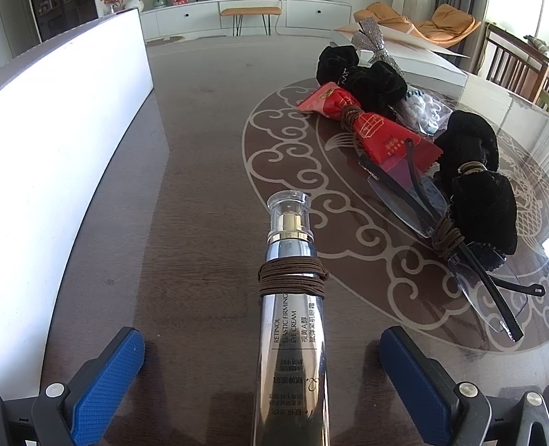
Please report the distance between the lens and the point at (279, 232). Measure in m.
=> 0.119
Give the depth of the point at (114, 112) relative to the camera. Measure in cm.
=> 19.0
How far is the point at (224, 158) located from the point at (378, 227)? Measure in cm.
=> 11.0
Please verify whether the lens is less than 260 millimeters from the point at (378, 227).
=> Yep
